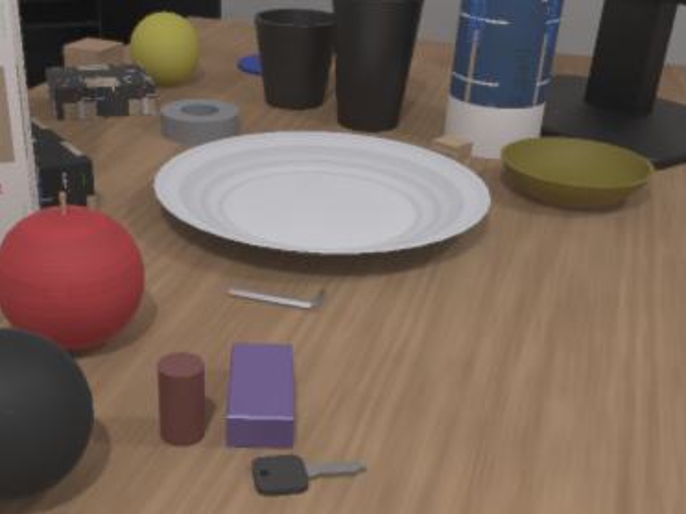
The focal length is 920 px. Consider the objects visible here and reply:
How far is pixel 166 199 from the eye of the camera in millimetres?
576

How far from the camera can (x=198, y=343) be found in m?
0.462

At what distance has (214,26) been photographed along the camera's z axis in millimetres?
1146

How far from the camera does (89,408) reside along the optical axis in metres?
0.338

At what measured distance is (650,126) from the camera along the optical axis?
0.818m

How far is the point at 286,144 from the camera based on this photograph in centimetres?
70.0

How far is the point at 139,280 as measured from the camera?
43.9 centimetres

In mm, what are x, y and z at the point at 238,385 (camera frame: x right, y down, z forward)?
(-46, 57, 399)

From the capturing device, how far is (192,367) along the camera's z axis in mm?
375

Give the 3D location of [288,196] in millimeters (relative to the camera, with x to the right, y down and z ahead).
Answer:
(-39, -41, 642)

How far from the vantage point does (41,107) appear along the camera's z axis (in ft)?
2.660
